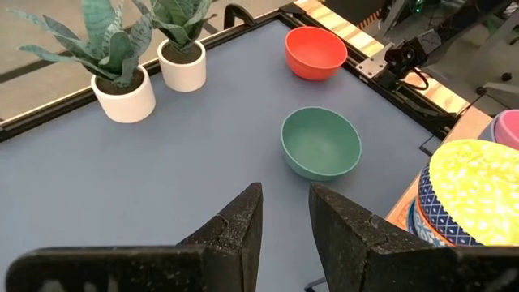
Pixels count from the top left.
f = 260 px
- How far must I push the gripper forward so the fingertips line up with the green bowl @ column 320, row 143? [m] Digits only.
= 0.417
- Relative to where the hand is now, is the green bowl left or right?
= right
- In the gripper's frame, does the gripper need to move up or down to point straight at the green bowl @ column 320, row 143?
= down
